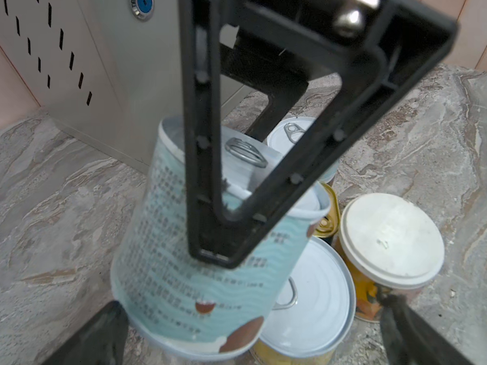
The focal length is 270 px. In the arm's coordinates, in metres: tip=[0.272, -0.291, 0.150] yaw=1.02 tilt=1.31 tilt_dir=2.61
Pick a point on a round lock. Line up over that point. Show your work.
Round lock: at (142, 1)
Going straight down, the gripper lands at: (249, 313)
Offset right in the image: about -0.087 m
Offset up in the image: about 0.220 m
Image right, in the arm's axes = (cos(yaw), sin(yaw)) = (cos(1.02), sin(1.02)) = (0.523, 0.852)
Image up, in the arm's axes = (-sin(yaw), cos(yaw)) = (-0.852, 0.523)
Move = offset right * image right + offset up * image up = -0.087 * (0.523, 0.852) + 0.220 * (-0.852, 0.523) = (-0.233, 0.041) m
New position = tip + move = (0.272, -0.291) + (-0.233, 0.041) = (0.039, -0.250) m
Length of the move = sqrt((-0.233)^2 + 0.041^2) = 0.237 m
Lined up before moving (within 0.02 m)? 0.237 >= 0.02, so no
